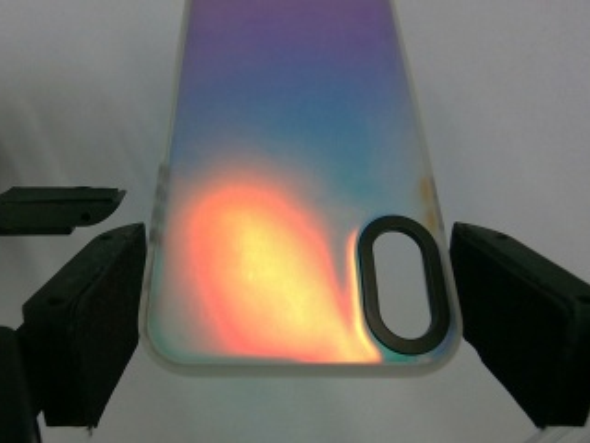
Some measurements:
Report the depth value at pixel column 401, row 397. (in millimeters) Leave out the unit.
224

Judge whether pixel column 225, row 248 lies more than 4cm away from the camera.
yes

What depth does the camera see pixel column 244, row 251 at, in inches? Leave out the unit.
3.3

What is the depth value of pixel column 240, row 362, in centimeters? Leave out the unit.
7.5

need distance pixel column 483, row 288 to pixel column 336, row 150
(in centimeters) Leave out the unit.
4.4

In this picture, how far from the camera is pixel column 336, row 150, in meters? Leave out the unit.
0.096

